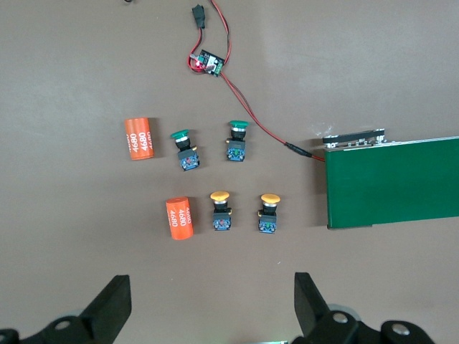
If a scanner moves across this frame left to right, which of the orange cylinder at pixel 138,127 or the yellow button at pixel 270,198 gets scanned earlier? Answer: The orange cylinder
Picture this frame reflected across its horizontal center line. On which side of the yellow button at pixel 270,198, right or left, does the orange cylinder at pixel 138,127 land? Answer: Left
